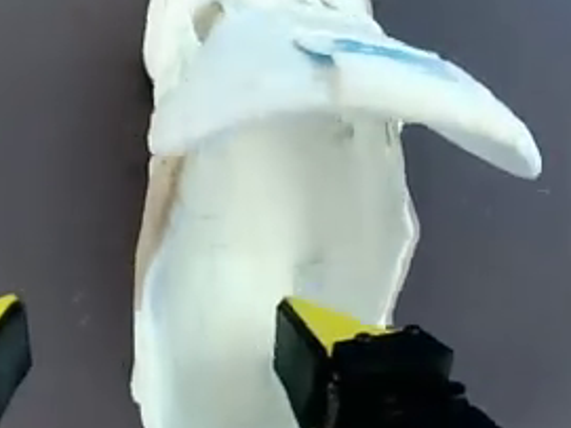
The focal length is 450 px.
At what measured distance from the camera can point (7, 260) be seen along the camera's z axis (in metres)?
0.20

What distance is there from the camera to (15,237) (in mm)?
197

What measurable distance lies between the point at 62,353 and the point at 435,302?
0.693 ft

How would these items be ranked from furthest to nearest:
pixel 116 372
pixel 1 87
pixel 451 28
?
pixel 451 28
pixel 116 372
pixel 1 87

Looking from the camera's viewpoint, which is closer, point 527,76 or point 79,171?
point 79,171

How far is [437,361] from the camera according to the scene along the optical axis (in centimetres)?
8.2

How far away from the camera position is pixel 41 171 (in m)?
0.20

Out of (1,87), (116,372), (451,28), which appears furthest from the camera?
(451,28)

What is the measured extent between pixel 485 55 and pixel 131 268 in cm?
24.8

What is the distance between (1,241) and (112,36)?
0.403 ft

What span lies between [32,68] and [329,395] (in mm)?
206

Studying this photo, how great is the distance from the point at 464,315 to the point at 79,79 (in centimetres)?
26.5

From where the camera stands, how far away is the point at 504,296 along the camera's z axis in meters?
0.27

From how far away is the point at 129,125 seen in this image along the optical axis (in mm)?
207

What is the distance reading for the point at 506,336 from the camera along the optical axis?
0.28 m

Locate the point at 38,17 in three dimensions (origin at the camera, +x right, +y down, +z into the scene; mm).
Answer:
(-126, -102, 190)

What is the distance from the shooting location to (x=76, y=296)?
0.679 ft

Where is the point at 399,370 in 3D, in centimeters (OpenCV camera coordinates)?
(2.3, 3.0, 8.0)

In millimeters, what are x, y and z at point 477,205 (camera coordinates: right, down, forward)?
(121, 0, 262)

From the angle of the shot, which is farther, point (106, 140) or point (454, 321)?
point (454, 321)

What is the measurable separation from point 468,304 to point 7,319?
0.26 meters

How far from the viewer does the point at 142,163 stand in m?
0.21
